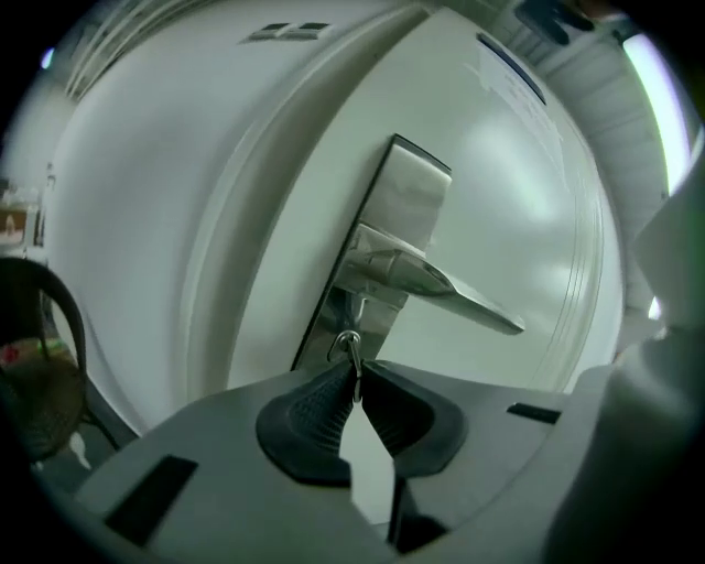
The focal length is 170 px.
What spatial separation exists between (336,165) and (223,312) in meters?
0.202

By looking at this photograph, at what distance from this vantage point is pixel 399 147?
12.4 cm

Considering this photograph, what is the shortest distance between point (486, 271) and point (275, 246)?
0.729 ft

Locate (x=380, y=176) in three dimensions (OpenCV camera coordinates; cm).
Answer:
(2.2, -8.5, 12.5)

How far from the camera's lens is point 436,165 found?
0.438 feet

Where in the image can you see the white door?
(518, 209)

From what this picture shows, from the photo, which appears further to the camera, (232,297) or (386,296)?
(232,297)

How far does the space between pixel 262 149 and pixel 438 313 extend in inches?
10.71

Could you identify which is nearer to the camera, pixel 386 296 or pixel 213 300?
pixel 386 296

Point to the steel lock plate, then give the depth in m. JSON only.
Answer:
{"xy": [389, 238], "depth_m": 0.129}

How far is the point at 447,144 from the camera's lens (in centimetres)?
14.0

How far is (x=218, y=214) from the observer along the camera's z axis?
0.513 ft

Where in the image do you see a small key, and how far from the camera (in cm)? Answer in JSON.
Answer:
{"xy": [348, 348], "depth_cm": 13.7}

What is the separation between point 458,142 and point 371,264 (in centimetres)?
18.4

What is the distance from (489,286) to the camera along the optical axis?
6.62 inches

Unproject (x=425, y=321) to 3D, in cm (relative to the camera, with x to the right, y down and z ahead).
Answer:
(7.3, 4.3, 15.9)

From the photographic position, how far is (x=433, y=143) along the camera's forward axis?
0.450 feet

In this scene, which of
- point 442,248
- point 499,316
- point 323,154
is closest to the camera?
point 499,316

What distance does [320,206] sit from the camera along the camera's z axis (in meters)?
0.129

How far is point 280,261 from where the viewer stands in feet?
0.424
